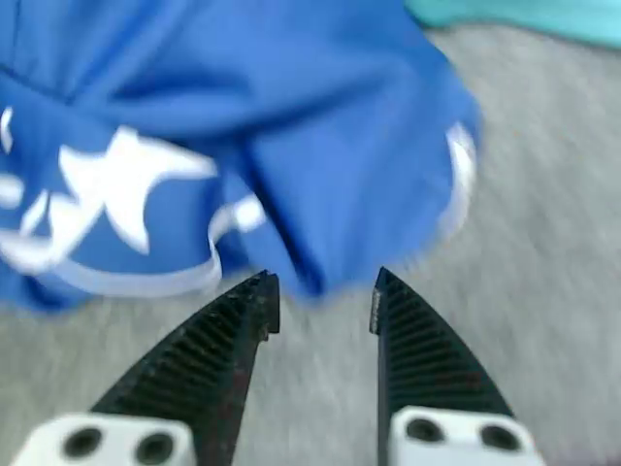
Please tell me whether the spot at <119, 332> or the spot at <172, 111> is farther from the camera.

The spot at <119, 332>

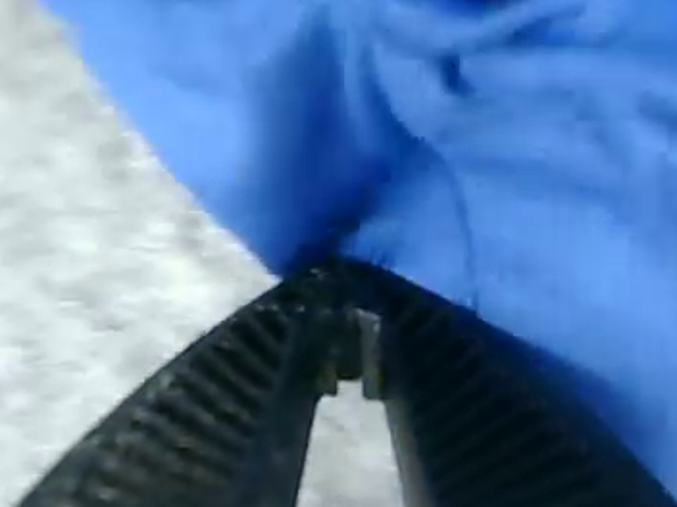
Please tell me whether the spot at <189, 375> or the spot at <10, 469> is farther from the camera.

The spot at <10, 469>

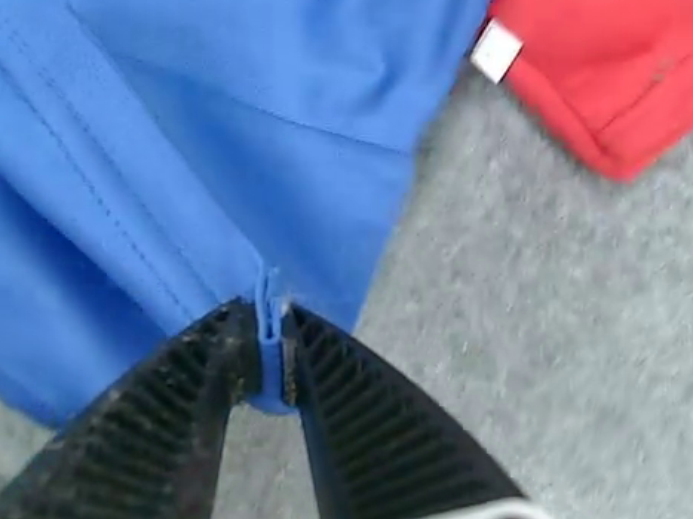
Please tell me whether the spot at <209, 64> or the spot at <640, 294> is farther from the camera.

The spot at <640, 294>

